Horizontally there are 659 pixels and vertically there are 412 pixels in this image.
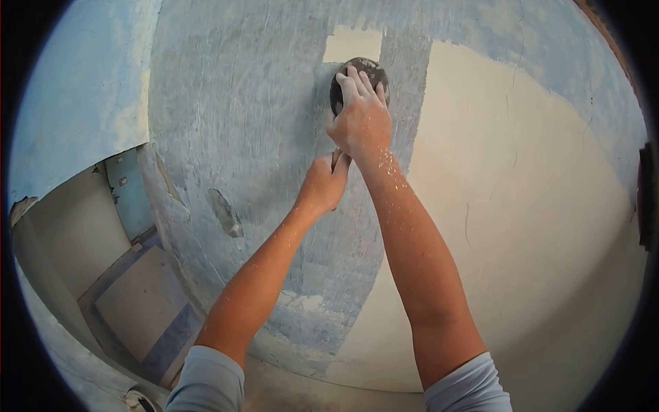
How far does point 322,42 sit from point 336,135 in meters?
0.232

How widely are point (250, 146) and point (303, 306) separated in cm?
64.1

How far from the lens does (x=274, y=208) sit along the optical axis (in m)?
0.577

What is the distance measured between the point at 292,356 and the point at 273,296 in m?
1.295

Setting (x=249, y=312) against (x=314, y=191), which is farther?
(x=314, y=191)

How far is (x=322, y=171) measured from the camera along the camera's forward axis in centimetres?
32.7

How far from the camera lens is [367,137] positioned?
11.46 inches

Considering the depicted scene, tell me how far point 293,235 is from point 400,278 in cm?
16.2

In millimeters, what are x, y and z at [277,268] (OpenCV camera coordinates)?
(-77, 100, 277)

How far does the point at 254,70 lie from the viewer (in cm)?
41.1

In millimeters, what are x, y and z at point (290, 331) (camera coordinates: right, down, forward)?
(-218, 703, 922)

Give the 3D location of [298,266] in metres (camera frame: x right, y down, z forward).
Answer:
(-0.110, 0.229, 0.661)

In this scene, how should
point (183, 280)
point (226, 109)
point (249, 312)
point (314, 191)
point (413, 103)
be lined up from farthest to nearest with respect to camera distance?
point (183, 280)
point (226, 109)
point (413, 103)
point (314, 191)
point (249, 312)

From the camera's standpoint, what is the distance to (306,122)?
0.444 meters

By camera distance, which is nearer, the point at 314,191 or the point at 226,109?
the point at 314,191

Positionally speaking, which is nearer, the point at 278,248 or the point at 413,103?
the point at 278,248

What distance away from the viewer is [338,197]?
0.327 metres

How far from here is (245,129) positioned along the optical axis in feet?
1.603

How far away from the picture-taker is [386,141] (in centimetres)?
31.4

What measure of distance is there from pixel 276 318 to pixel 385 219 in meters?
0.890

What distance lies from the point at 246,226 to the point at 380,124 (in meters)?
0.533

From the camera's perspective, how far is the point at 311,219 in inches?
12.22

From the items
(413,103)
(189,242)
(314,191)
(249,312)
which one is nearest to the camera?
(249,312)
